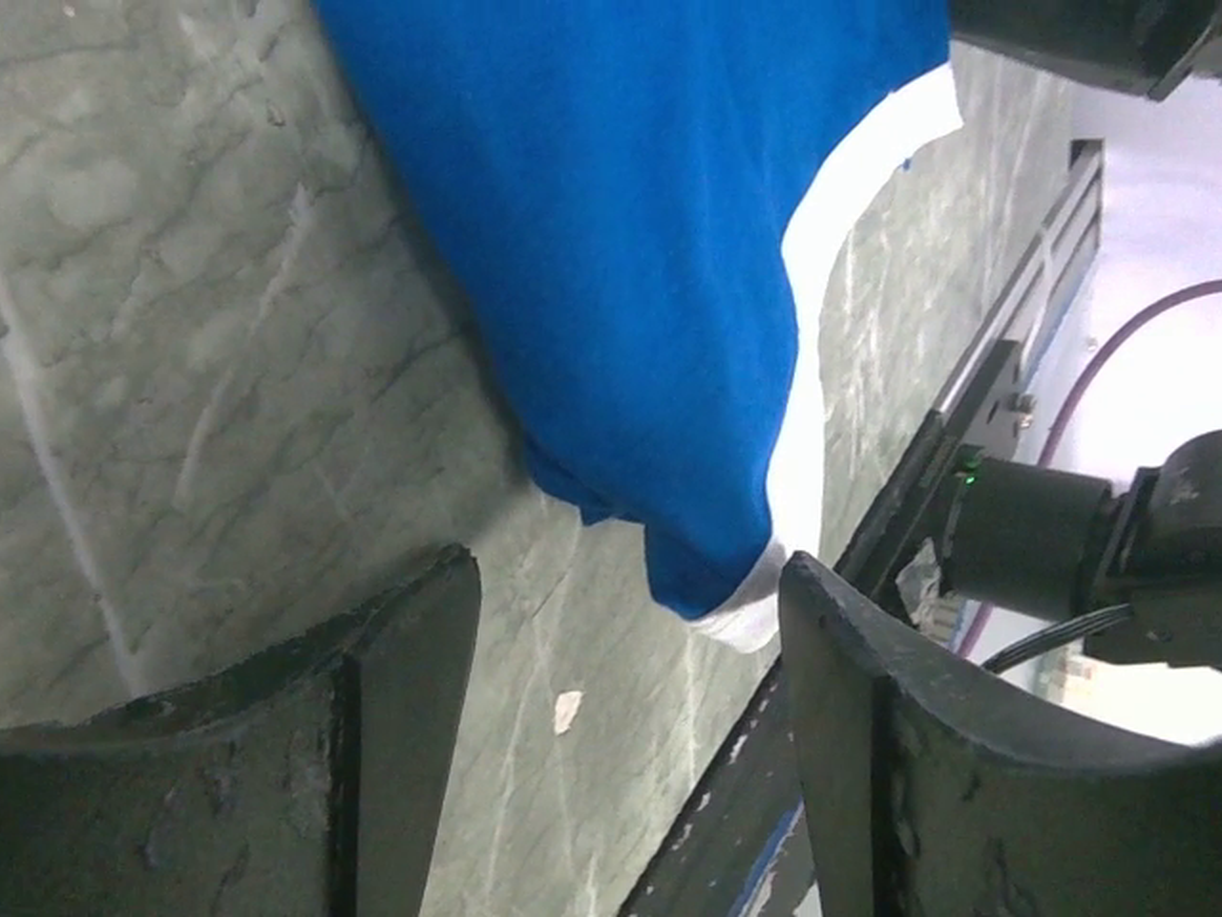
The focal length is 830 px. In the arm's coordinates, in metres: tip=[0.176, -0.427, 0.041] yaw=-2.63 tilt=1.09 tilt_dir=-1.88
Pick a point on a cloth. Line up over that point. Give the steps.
Cloth: at (646, 148)
Spot straight below the gripper: (624, 560)
Gap right in the image ≈ -0.003 m
Gap up in the image ≈ 0.070 m
Image right, in the arm's axes = (cos(yaw), sin(yaw)) = (cos(-2.63), sin(-2.63)) = (-0.872, -0.490)
Image up, in the arm's axes = (-sin(yaw), cos(yaw)) = (0.490, -0.872)
Move = gap right · image right + gap up · image up = -0.003 · (-0.872, -0.490) + 0.070 · (0.490, -0.872) = (0.037, -0.060) m
Goal = tip + move = (0.176, -0.427) + (0.037, -0.060) = (0.213, -0.487) m
Length of the move = √(0.037² + (-0.060)²) = 0.070 m
Already lined up (within 0.02 m)? 0.070 ≥ 0.02, so no
